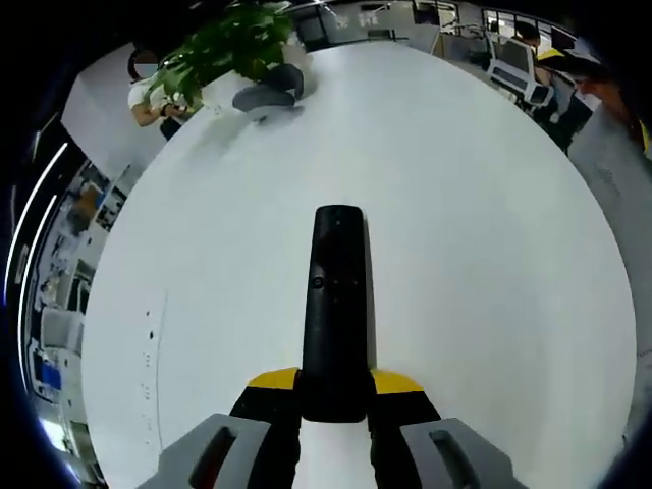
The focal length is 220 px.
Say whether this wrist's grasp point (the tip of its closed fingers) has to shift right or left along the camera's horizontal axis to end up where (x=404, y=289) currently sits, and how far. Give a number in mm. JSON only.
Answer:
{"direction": "right", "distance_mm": 50}

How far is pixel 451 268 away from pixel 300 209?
5.63 inches

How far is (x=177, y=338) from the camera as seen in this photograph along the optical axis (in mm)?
171

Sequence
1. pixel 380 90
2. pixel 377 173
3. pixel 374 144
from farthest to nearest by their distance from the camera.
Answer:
pixel 380 90
pixel 374 144
pixel 377 173

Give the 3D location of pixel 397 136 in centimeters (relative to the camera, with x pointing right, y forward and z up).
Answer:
(7.3, 22.0, 15.1)

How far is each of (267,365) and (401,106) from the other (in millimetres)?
365

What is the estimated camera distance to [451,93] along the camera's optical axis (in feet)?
0.85

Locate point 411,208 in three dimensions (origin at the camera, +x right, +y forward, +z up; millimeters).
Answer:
(63, 172, 45)

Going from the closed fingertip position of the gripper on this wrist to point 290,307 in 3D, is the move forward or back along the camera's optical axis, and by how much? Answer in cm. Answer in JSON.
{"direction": "forward", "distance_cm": 3.4}

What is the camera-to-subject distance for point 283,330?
152mm

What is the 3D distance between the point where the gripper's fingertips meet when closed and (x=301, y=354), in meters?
0.03

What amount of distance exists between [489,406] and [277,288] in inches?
7.28

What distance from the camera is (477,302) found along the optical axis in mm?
127

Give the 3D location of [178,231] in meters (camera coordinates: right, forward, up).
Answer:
(-0.226, 0.246, 0.043)

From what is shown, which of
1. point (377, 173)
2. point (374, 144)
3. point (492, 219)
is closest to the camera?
point (492, 219)

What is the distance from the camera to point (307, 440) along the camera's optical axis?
111mm

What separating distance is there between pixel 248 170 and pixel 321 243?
19.1cm

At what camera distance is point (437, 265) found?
5.73 inches

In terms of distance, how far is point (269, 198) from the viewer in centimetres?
21.8

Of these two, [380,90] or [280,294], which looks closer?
[280,294]

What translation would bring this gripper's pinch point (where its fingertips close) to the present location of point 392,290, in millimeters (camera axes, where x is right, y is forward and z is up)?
(42, 22, 30)

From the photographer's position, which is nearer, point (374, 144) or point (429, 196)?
point (429, 196)

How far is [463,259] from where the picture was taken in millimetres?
142

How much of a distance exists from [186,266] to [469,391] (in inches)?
11.61

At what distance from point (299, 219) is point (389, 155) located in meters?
0.12

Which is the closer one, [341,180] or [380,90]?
[341,180]

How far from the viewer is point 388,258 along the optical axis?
6.19 inches
